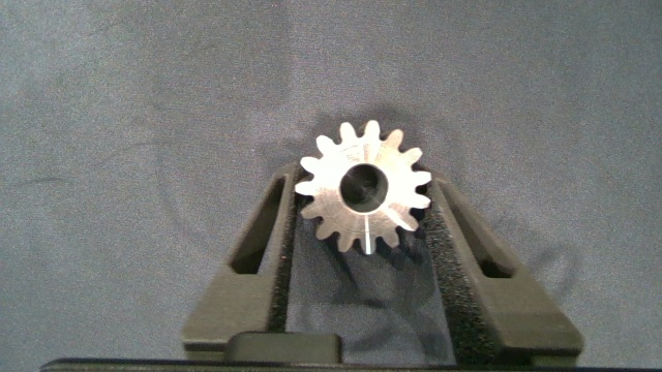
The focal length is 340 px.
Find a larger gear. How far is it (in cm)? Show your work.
Pixel: (364, 184)
Endpoints: (297, 184), (415, 189)
Size in pixels = sqrt((415 - 297)**2 + (189 - 184)**2) = 118 px
Physical size ~ 3.8 cm
Distance = focal length * physical size / size in pixels = 340 * 3.8 / 118 = 10.9 cm
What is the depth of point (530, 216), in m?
0.134
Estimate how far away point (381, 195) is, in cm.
11.2
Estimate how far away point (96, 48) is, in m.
0.123
